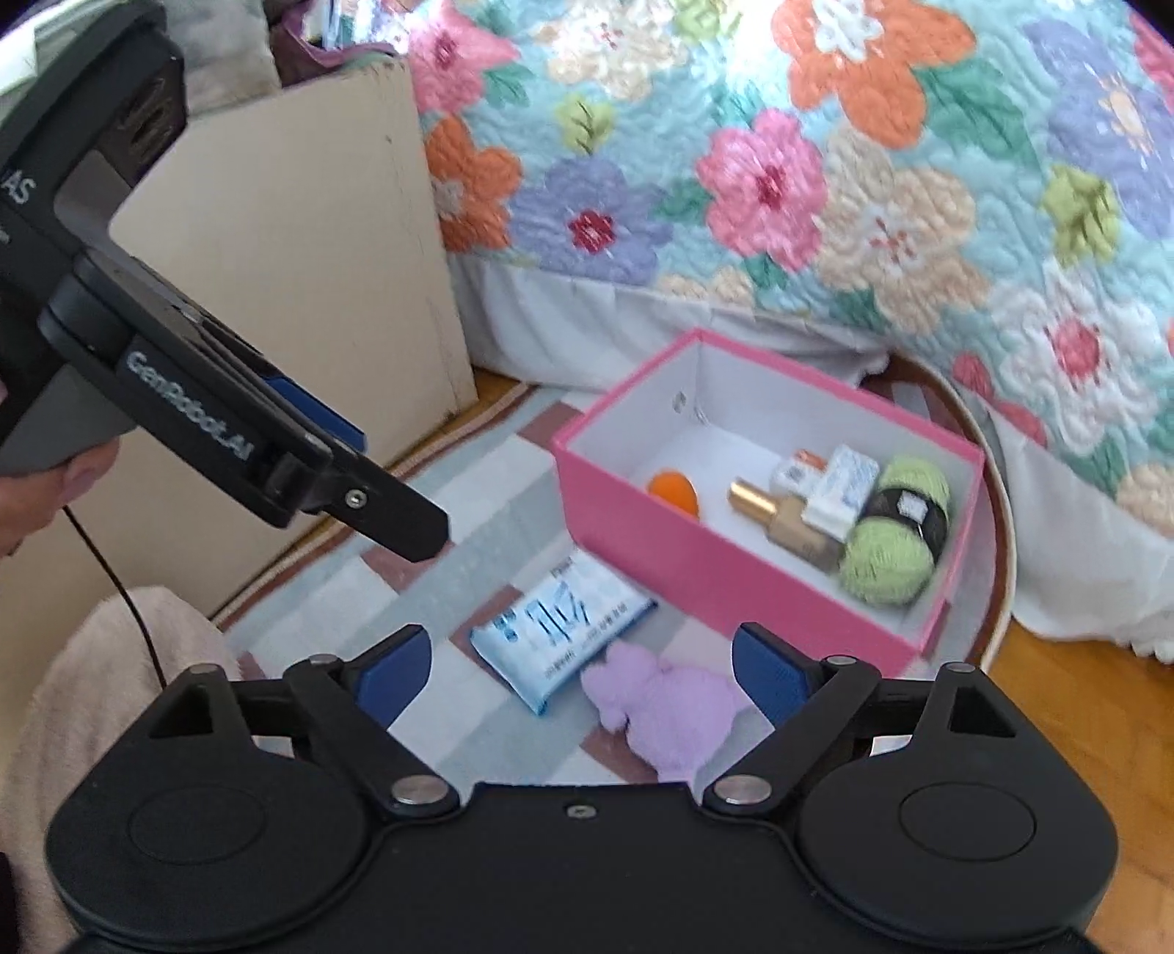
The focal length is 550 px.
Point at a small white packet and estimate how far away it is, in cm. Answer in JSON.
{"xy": [580, 607], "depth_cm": 40.2}
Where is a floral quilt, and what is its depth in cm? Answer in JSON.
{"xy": [952, 180], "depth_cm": 25.1}
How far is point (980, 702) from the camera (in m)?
0.069
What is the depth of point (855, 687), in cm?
7.9
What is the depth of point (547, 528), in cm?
48.1
